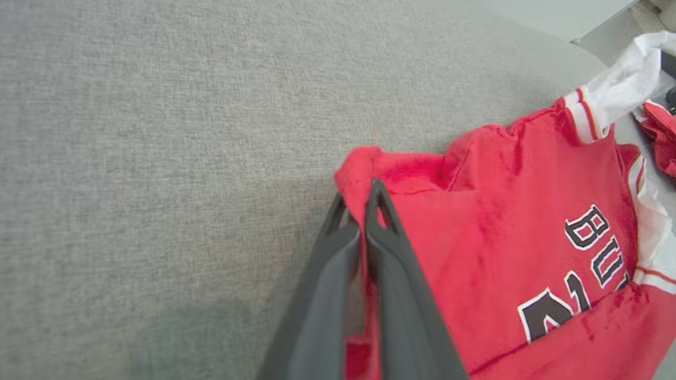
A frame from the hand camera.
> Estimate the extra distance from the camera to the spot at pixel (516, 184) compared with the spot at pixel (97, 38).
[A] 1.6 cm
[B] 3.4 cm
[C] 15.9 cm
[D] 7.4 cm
D
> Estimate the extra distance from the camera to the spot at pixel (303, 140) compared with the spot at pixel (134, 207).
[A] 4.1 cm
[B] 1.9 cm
A
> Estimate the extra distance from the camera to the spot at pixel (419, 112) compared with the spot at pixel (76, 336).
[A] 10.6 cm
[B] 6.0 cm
A
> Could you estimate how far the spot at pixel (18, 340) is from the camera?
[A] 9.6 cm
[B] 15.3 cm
A
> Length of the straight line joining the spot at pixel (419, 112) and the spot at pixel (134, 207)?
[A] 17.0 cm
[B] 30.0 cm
A
